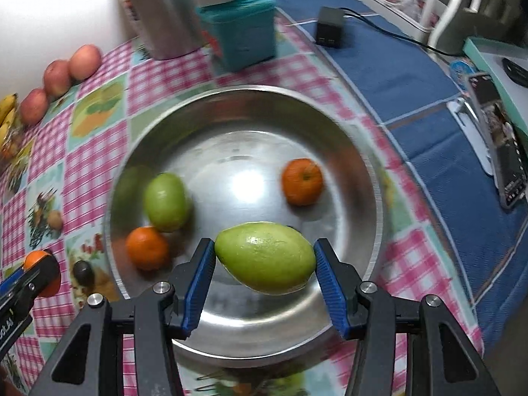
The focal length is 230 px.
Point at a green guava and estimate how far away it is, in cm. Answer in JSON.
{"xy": [265, 256], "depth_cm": 10.4}
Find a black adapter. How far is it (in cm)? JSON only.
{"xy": [329, 27], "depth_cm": 23.6}
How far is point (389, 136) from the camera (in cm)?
20.5
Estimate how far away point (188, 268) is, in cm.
9.2
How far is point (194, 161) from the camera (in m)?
0.213
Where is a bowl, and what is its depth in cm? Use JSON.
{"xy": [361, 167], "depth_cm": 16.5}
